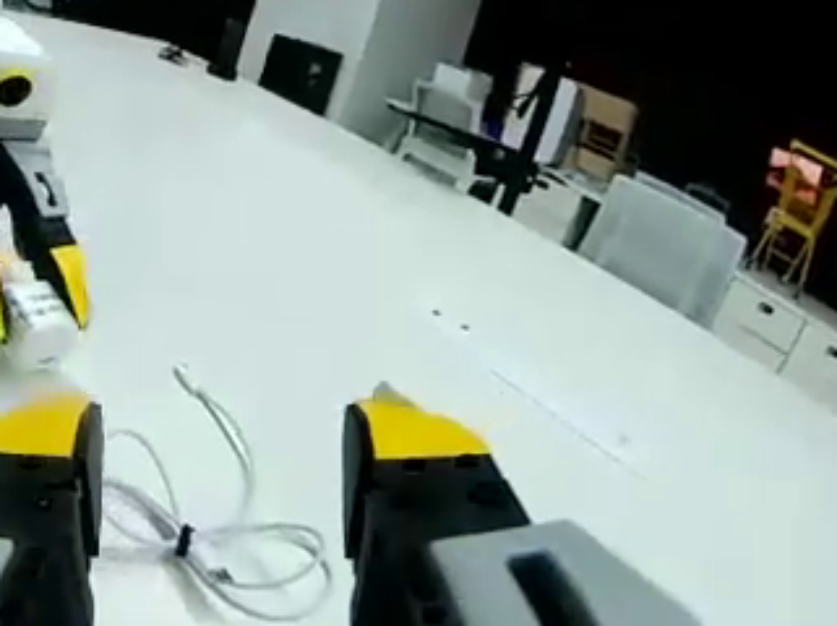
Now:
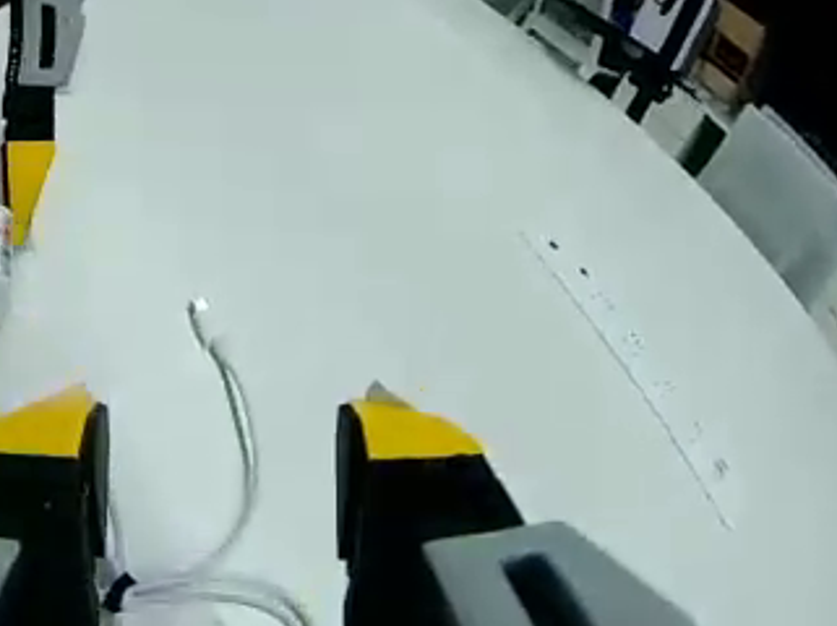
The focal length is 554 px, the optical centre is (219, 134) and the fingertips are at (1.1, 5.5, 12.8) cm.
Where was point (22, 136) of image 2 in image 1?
[58, 244]
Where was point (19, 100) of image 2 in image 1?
[43, 225]
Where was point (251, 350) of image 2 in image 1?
[232, 395]
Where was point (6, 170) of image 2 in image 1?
[54, 267]
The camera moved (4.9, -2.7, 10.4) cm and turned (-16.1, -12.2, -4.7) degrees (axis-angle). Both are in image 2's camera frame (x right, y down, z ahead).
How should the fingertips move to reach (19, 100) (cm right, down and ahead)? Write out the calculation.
Same point in image 1: (43, 225)
Lens distortion: small
Corrected for the turn = (43, 225) rotated by (16.1, 12.2, 4.7) degrees = (167, 58)
Disparity in x = 167 - 19 = 148 px
Pixels from centre = 167 - 219 = -52 px
Depth = (focal length * move right - pixels from centre * move ahead) / disparity = (554 * 4.9 - (-52) * 10.4) / 148 = (2714.6 - (-540.8)) / 148 = 3255.4 / 148 = 22.0 cm
Right of the camera ~ -8.3 cm
Down from the camera ~ -1.4 cm
Offset = (right, down, depth) - fingertips = (-8.3, -1.4, 22.0) - (1.1, 5.5, 12.8) = (-9.4, -6.9, 9.2) cm
Between the fingers? no
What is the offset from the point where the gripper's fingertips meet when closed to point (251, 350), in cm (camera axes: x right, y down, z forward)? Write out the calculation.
Same point in image 1: (232, 395)
Lens distortion: too large to triangulate
Estimated depth ~ 22.7 cm
Right of the camera ~ 1.4 cm
Down from the camera ~ 9.4 cm
Offset = (right, down, depth) - fingertips = (1.4, 9.4, 22.7) - (1.1, 5.5, 12.8) = (0.3, 3.9, 9.9) cm
Between the fingers? no
